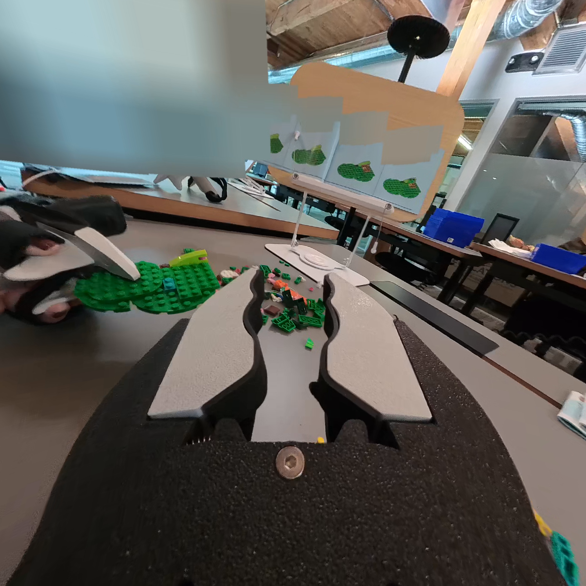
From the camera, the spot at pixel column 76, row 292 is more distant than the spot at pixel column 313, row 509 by 5.1 in.
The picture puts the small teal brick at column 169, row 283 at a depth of 7.4 in.
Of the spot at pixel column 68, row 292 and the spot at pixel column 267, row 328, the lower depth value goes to the spot at pixel column 68, row 292.
